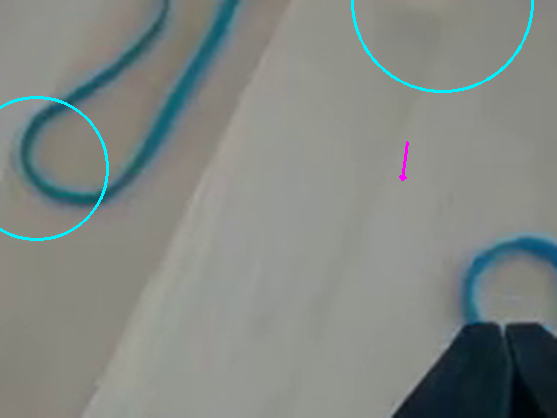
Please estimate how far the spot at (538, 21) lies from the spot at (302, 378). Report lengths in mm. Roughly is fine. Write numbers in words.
One hundred thirty-nine millimetres
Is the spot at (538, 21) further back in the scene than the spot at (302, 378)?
Yes
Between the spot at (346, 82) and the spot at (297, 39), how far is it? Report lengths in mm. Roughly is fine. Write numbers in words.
Twenty millimetres
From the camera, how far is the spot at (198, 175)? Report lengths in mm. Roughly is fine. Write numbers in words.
Two hundred sixty-three millimetres
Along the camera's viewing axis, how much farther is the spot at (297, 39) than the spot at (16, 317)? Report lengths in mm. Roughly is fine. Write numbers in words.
Forty millimetres
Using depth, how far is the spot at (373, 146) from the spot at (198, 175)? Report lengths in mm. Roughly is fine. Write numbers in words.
Fifty millimetres
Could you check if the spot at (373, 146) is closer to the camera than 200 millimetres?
No
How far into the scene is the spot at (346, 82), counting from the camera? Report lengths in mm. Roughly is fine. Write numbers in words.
Two hundred seventy-nine millimetres
